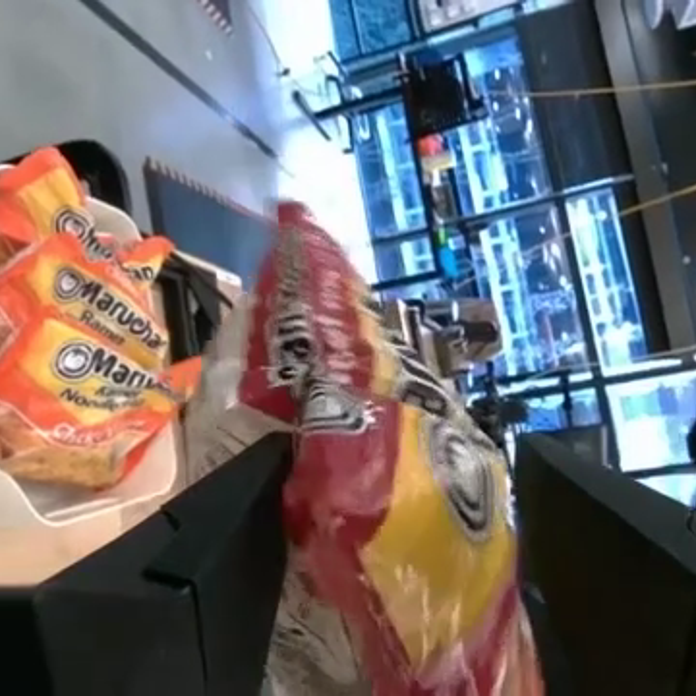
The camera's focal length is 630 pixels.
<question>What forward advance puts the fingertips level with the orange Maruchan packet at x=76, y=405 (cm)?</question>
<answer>22.3</answer>
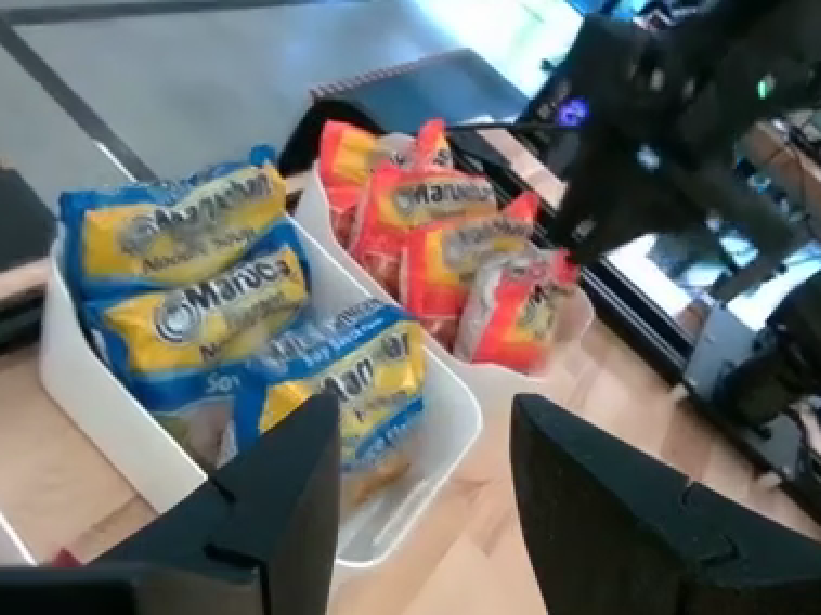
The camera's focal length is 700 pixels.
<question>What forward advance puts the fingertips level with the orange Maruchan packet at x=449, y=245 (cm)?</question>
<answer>32.4</answer>
